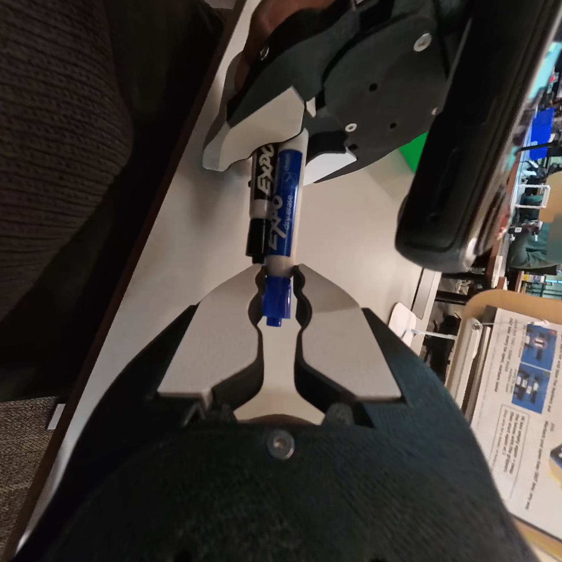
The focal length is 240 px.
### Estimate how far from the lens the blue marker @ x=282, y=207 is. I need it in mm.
About 137 mm

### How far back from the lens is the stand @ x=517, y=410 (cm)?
About 34.9 cm

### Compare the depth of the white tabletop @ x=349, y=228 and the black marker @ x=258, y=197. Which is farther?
The white tabletop

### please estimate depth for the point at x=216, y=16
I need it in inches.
About 7.6 in

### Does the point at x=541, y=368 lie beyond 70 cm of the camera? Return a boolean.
False

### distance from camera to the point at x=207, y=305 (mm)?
About 96 mm

